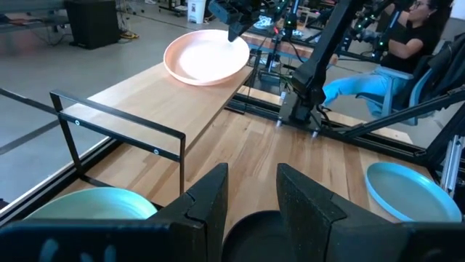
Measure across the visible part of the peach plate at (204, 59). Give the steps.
True span ≈ 18.7 cm
Edge pixels: (163, 57), (248, 57)
Span in the image = 248 - 163 = 85 px
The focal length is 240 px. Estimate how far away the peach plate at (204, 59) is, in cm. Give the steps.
Depth = focal length · true span / span in the image = 240 · 18.7 / 85 = 52.8 cm
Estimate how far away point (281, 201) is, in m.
0.096
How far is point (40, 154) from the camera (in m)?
1.591
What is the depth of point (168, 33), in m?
4.665
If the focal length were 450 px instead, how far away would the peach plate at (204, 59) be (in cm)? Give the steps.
Depth = focal length · true span / span in the image = 450 · 18.7 / 85 = 99.0 cm
